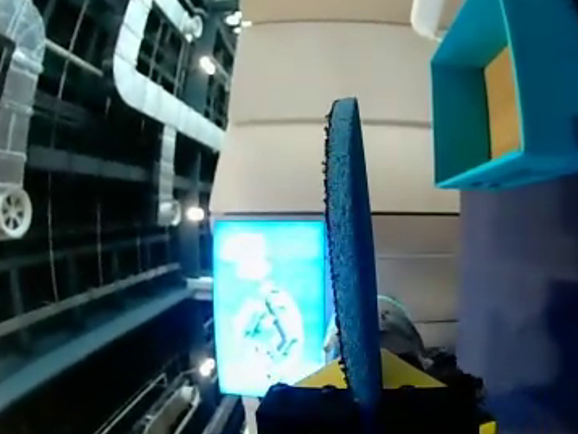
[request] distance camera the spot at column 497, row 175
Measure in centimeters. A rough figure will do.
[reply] around 44 cm
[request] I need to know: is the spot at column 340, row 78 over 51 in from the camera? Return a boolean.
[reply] true
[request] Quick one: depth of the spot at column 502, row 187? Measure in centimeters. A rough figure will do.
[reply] around 57 cm
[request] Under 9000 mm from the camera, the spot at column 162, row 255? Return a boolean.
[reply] true
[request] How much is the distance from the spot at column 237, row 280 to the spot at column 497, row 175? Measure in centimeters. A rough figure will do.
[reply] around 165 cm
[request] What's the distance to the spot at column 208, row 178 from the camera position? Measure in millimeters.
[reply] around 6373 mm
